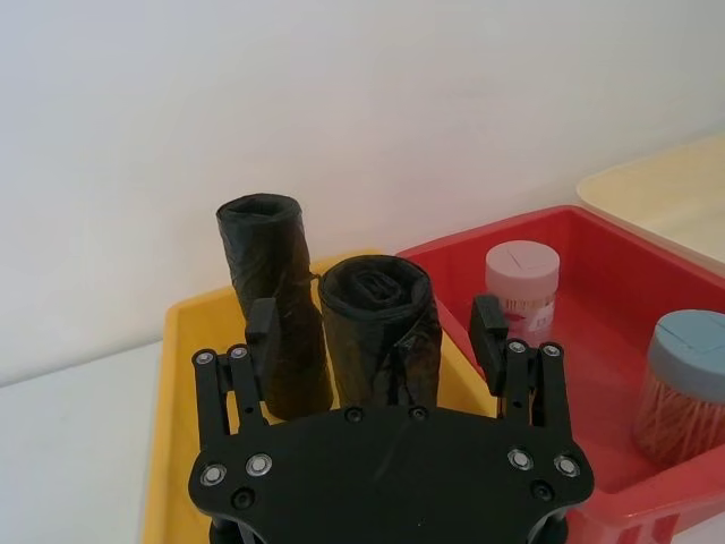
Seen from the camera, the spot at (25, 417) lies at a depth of 0.35 metres.
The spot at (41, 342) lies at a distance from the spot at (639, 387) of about 0.48 metres.
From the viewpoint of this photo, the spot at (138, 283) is 0.40 metres away.
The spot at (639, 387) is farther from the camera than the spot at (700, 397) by 0.09 metres.
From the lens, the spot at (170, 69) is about 0.35 metres away.
